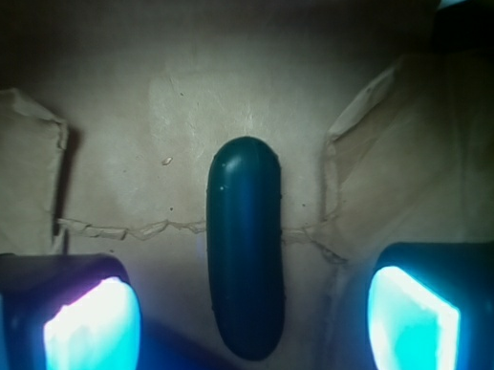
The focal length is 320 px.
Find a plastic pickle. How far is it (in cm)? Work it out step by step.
Position in the image: (245, 247)
Edge pixels: (241, 137), (248, 359)
Size in the image = √((248 - 241)² + (359 - 137)²) = 222 px
Physical size ≈ 7.3 cm
Distance from the camera = focal length × physical size / size in the image = 320 × 7.3 / 222 = 10.5 cm
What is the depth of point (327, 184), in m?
0.115
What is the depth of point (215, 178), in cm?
10.5
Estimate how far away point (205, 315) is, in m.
0.117
